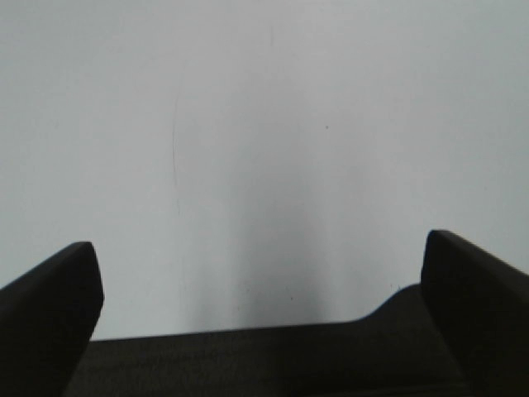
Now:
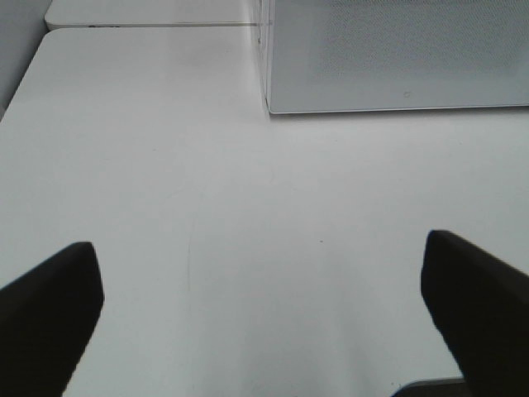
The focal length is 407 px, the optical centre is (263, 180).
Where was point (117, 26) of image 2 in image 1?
out of view
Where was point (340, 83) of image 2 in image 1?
out of view
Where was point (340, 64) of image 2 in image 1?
out of view
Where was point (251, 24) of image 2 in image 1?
out of view
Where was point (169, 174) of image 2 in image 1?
[139, 24]
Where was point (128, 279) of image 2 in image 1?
[102, 160]
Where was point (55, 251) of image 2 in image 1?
[10, 124]
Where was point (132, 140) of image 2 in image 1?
out of view
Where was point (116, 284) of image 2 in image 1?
[89, 167]
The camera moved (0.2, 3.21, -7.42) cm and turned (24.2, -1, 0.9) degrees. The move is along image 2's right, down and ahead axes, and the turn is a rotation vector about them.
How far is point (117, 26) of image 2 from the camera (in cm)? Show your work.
Match in image 1: out of view, so can't triangulate
Estimated depth ≈ 69.2 cm
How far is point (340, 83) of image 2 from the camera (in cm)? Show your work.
Match in image 1: out of view, so can't triangulate
Estimated depth ≈ 51.0 cm
